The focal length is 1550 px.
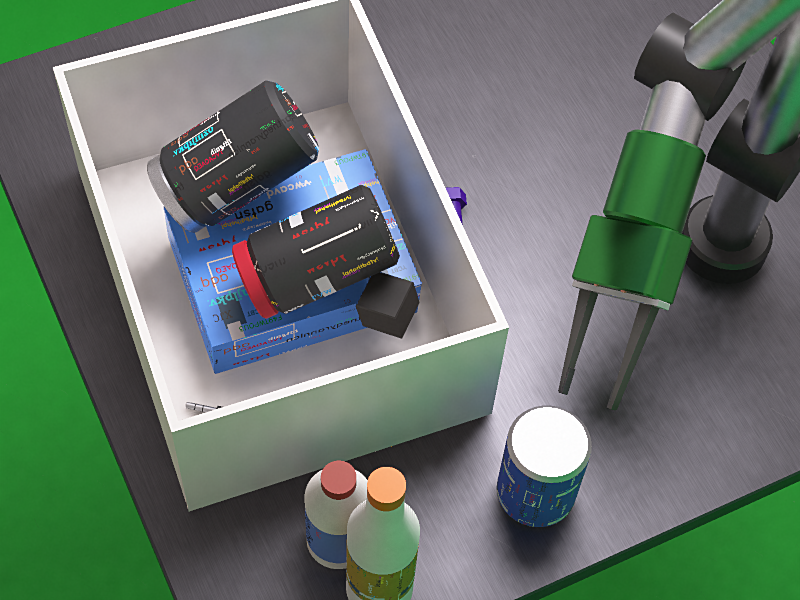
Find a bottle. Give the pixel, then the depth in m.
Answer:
(382, 541), 1.238 m

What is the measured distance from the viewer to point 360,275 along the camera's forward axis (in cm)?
140.0

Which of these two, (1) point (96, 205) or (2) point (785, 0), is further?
(1) point (96, 205)

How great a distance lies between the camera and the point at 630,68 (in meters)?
1.70

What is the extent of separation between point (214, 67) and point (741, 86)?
0.58m

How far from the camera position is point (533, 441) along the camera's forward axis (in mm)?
1347

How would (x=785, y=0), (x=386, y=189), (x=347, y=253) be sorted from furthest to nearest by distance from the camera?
1. (x=386, y=189)
2. (x=347, y=253)
3. (x=785, y=0)

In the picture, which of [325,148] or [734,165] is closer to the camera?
[734,165]

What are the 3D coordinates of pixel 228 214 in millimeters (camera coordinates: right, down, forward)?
(-160, -80, 1449)

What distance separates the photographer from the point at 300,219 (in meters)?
1.39

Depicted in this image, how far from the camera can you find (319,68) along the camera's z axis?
1.59m

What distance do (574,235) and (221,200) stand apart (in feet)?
1.25

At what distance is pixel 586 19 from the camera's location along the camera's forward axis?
1.73 m

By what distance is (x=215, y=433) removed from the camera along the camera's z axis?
4.281 ft

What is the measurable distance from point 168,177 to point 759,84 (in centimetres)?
53.6

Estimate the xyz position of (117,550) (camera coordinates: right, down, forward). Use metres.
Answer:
(-0.435, 0.386, 2.390)

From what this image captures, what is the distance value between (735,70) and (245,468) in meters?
0.56

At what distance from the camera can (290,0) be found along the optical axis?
68.08 inches
